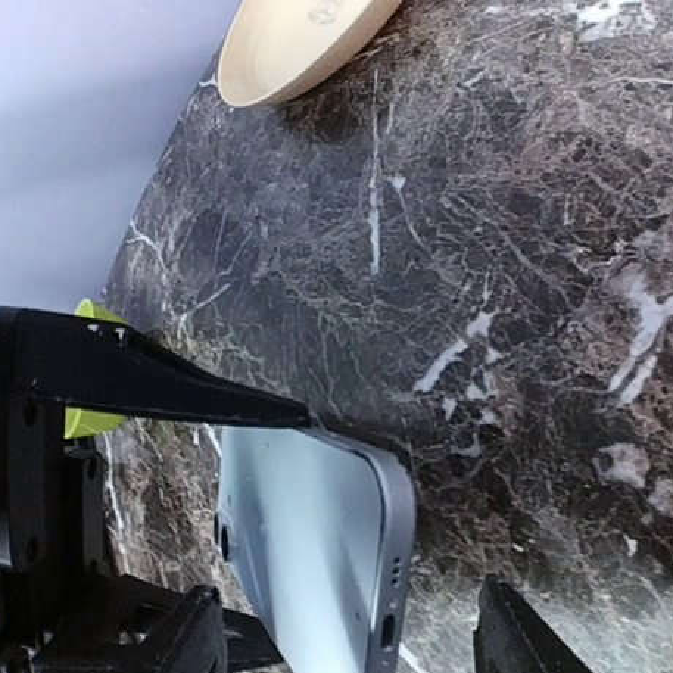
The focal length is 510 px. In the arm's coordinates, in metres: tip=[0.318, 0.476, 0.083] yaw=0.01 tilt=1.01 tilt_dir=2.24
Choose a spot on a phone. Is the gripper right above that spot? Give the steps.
Phone: at (315, 508)
Where the gripper would land: (355, 610)
Gap right in the image ≈ -0.018 m
Gap up in the image ≈ 0.021 m
Image right, in the arm's axes = (cos(yaw), sin(yaw)) = (cos(0.01), sin(0.01)) = (1.000, 0.010)
Image up, in the arm's axes = (-sin(yaw), cos(yaw)) = (-0.010, 1.000)
Move = gap right × image right + gap up × image up = -0.018 × (1.000, 0.010) + 0.021 × (-0.010, 1.000) = (-0.018, 0.021) m
New position = tip + move = (0.318, 0.476) + (-0.018, 0.021) = (0.300, 0.497) m
Distance to move = √((-0.018)² + 0.021²) = 0.028 m
Lined up (within 0.02 m)? 0.028 ≥ 0.02, so no
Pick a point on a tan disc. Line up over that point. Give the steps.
Tan disc: at (286, 44)
Where the gripper would land: (355, 610)
Gap right in the image ≈ -0.116 m
Gap up in the image ≈ 0.311 m
Image right, in the arm's axes = (cos(yaw), sin(yaw)) = (cos(0.01), sin(0.01)) = (1.000, 0.010)
Image up, in the arm's axes = (-sin(yaw), cos(yaw)) = (-0.010, 1.000)
Move = gap right × image right + gap up × image up = -0.116 × (1.000, 0.010) + 0.311 × (-0.010, 1.000) = (-0.119, 0.310) m
New position = tip + move = (0.318, 0.476) + (-0.119, 0.310) = (0.199, 0.786) m
Distance to move = √((-0.119)² + 0.310²) = 0.332 m
Lined up before moving (within 0.02 m)? 0.332 ≥ 0.02, so no
